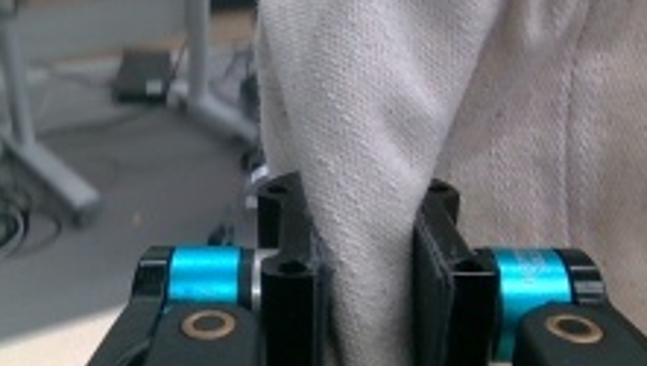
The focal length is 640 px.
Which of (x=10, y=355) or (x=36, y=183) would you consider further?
(x=36, y=183)

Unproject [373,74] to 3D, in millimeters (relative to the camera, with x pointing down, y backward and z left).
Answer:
(-17, -98, -7)

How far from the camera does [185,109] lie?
215.2 centimetres

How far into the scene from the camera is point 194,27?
1.918 metres

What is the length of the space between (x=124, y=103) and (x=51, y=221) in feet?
2.394

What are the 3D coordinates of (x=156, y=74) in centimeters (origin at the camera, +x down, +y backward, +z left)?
(-38.6, -224.0, 59.9)

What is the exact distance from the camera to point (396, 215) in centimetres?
9.8

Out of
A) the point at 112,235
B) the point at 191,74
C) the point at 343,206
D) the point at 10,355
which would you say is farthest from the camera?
the point at 191,74

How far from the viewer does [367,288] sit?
9.4cm

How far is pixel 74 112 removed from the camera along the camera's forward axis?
2.053 meters

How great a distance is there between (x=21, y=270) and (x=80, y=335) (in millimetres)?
1098

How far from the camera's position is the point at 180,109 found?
215.4 cm

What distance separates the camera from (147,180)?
1.744 meters

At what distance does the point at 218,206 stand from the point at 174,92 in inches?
24.69

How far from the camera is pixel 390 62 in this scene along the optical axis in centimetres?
9.9

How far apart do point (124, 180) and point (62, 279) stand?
439 mm

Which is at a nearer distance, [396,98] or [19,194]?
[396,98]

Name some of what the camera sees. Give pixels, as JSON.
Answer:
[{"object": "cloth bag", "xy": [610, 92]}]
